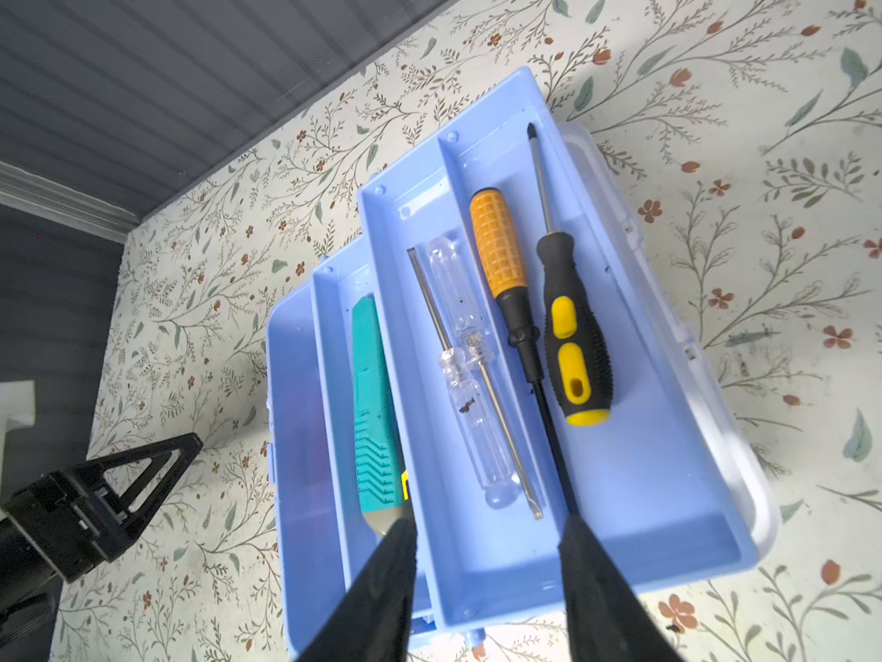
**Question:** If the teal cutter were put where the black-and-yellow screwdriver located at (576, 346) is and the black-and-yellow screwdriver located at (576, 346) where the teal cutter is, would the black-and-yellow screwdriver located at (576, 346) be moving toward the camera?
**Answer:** no

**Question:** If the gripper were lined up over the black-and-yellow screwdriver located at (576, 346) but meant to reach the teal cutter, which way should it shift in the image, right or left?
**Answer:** left

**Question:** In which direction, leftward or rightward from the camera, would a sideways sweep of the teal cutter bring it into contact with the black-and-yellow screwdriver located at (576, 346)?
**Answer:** rightward

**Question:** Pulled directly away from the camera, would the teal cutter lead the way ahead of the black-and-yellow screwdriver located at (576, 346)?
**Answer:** yes

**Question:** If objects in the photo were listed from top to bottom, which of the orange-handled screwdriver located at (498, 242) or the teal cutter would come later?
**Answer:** the teal cutter

